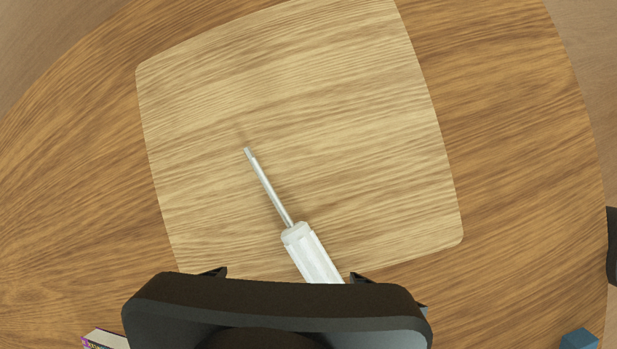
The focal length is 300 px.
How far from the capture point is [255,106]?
0.768 feet

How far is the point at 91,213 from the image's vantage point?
26.2 centimetres

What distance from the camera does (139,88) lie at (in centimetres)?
24.8

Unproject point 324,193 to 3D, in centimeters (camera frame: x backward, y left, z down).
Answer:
(-23.0, -1.3, 1.4)

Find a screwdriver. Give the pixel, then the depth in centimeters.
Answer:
(298,237), 21.0 centimeters

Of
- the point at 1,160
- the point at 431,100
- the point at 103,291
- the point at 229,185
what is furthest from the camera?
the point at 1,160

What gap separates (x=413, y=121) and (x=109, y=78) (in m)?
0.30

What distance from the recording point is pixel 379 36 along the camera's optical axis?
220 millimetres

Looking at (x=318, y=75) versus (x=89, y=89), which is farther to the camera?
(x=89, y=89)

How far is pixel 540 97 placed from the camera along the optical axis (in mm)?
203

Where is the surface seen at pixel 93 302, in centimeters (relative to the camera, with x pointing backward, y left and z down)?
(-26.8, 25.9, 15.4)

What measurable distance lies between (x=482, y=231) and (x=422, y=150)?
0.285 ft

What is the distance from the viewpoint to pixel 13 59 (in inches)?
51.03

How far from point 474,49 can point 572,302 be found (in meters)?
0.28

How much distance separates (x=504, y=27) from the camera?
0.20m

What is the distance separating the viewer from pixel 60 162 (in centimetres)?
26.7

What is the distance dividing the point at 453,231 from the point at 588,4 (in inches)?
68.75
